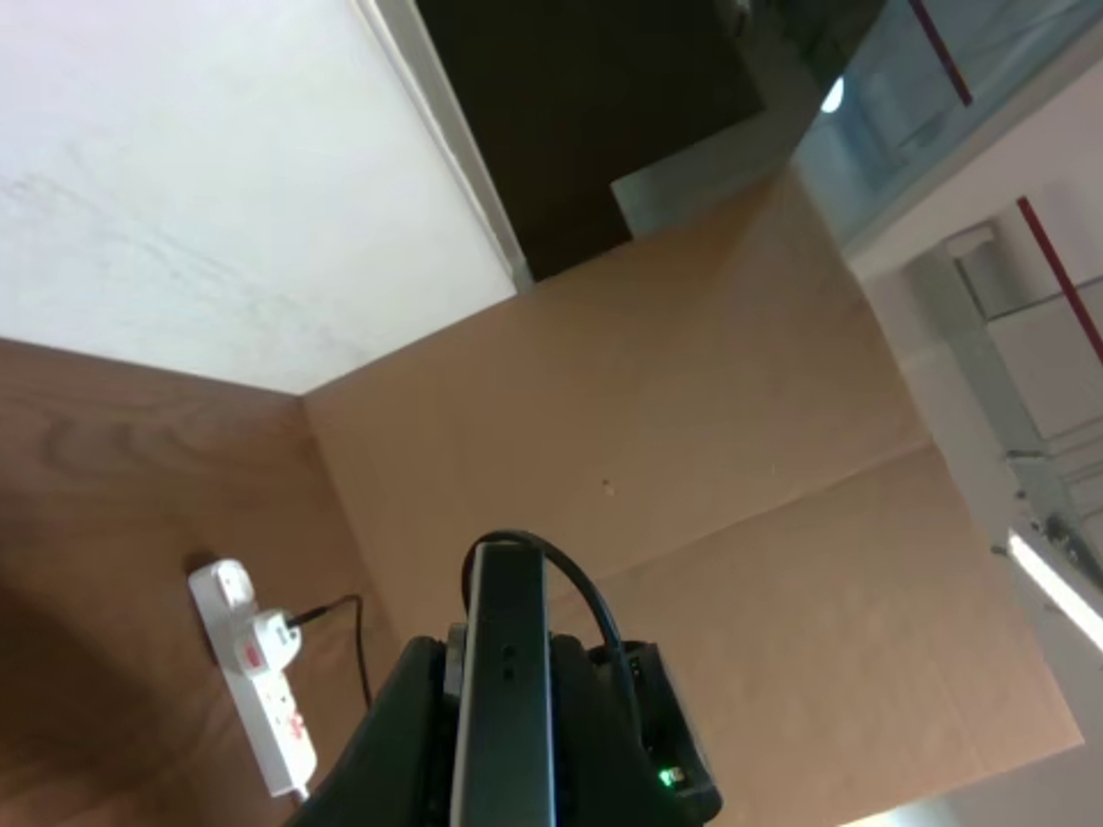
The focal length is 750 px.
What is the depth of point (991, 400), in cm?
297.8
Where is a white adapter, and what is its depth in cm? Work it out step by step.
Position in the image: (253, 639)
Edge pixels: (225, 561), (310, 775)
Size in the image = sqrt((310 - 225)**2 + (775 - 561)**2) = 230 px
Physical size ~ 20.4 cm
Distance = focal length * physical size / size in the image = 750 * 20.4 / 230 = 66.5 cm
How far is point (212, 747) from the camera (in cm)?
59.2
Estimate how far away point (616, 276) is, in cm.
102.7
